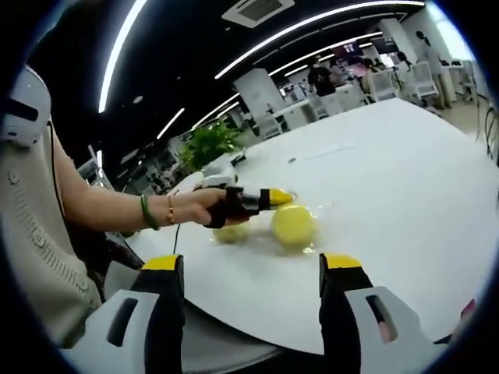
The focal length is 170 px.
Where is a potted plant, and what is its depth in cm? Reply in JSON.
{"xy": [212, 140], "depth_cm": 84.6}
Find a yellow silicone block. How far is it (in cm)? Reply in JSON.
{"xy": [293, 224], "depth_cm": 28.9}
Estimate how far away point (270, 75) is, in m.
5.05
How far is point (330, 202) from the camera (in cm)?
33.1
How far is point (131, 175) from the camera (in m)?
4.63
